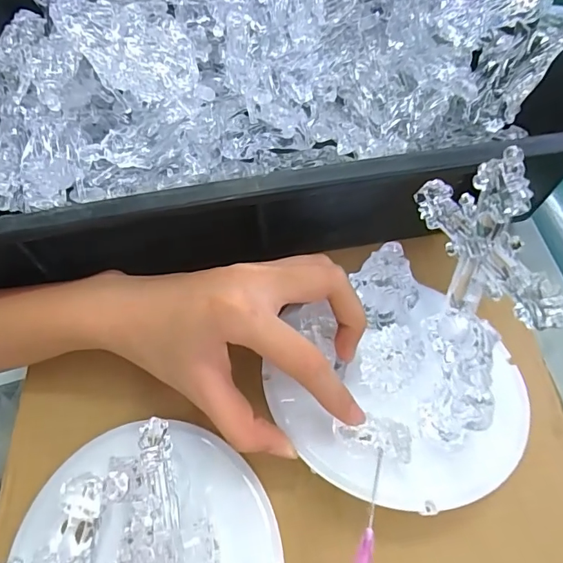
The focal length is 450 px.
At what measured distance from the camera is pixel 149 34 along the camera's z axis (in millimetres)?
285

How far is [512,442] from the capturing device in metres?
0.231

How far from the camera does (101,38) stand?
11.39 inches

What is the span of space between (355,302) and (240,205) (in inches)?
2.94

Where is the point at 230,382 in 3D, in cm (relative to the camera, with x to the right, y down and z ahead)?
(-2.6, 4.6, 21.8)

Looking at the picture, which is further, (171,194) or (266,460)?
(266,460)

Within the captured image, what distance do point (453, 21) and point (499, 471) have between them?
26.4 cm

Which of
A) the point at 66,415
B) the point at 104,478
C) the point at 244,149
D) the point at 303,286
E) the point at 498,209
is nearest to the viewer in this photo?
the point at 498,209

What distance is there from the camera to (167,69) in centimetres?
28.3

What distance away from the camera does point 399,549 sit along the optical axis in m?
0.238

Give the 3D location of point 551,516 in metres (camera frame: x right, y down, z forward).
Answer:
(0.124, 0.107, 0.240)

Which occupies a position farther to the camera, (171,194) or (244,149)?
(244,149)

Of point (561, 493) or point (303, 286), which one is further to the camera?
point (561, 493)

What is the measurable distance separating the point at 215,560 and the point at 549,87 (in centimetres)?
31.7

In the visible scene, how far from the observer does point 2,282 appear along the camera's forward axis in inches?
10.25

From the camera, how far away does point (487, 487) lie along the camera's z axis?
220 mm

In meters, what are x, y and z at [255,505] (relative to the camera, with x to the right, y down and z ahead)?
(-0.015, 0.108, 0.239)

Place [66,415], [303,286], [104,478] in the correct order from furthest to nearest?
[66,415]
[104,478]
[303,286]

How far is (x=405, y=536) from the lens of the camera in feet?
0.793

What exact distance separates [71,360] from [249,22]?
10.52 inches

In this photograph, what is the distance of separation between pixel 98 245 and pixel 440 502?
8.04 inches

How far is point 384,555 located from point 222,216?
181 millimetres

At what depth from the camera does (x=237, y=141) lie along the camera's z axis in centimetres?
31.8
